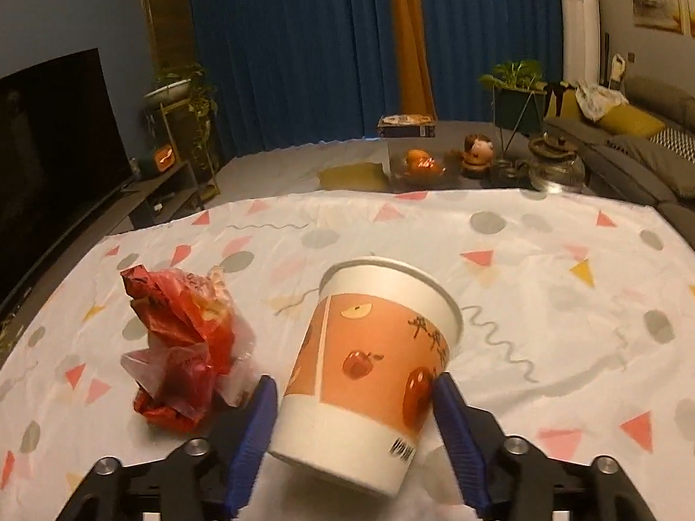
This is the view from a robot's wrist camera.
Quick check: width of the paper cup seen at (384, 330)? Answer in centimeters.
5.0 cm

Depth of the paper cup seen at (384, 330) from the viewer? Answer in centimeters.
11.1 cm

